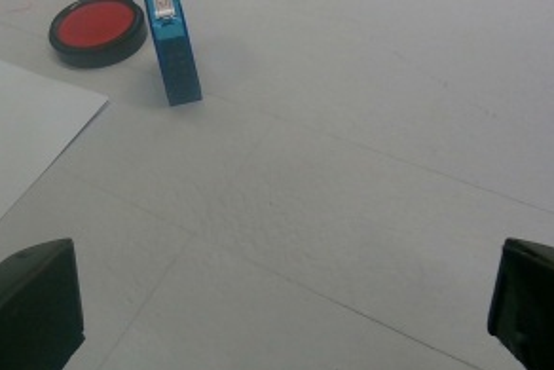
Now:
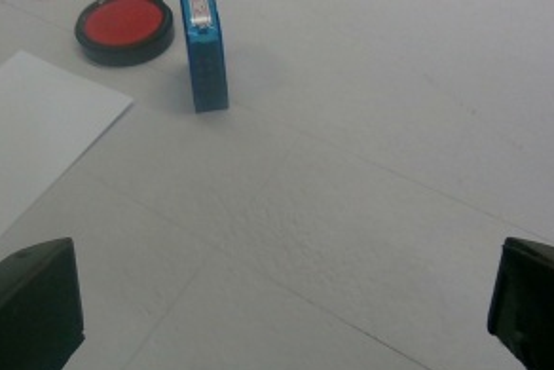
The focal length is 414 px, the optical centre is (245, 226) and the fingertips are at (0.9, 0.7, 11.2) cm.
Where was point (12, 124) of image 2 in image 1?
out of view
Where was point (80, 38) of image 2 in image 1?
[54, 44]
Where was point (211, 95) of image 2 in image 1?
[183, 88]
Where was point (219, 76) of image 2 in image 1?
[189, 69]
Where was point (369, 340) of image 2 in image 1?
[348, 312]
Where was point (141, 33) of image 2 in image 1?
[113, 33]
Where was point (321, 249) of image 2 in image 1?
[298, 227]
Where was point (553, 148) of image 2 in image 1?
[527, 114]
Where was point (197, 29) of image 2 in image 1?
[161, 21]
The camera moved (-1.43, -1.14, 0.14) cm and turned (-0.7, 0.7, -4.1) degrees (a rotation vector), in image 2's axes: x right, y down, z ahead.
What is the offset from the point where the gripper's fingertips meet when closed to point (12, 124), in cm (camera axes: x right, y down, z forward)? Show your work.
Same point in image 1: out of view, so can't triangulate
Depth by eye ≈ 25.8 cm
Right of the camera ≈ -14.7 cm
Down from the camera ≈ -6.5 cm
Offset = (right, down, depth) − fingertips = (-14.7, -6.5, 25.8) − (0.9, 0.7, 11.2) = (-15.6, -7.2, 14.6) cm
If I closed now, would that point be between the fingertips? no
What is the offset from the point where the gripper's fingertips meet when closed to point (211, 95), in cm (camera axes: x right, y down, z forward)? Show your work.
Same point in image 1: (183, 88)
Lens distortion: small
With the camera's turn undone = (183, 88) rotated by (0.7, -0.7, 4.1) degrees = (188, 78)
Disparity in x = 188 − 211 = -23 px
Pixels from centre = 188 − 245 = -57 px
Depth = (focal length × move right − pixels from centre × move ahead) ÷ disparity = (414 × (-1.43) − (-57) × 0.14) ÷ (-23) = (-592.02 − (-7.98)) ÷ (-23) = -584.04 ÷ (-23) = 25.4 cm
Right of the camera = (x − centre x) × depth ÷ focal length = (211 − 245) × 25.4 ÷ 414 = -2.1 cm
Down from the camera = (y − centre y) × depth ÷ focal length = (95 − 226) × 25.4 ÷ 414 = -8.0 cm
Offset = (right, down, depth) − fingertips = (-2.1, -8.0, 25.4) − (0.9, 0.7, 11.2) = (-3.0, -8.7, 14.2) cm
If I closed now, would that point be between the fingertips? no
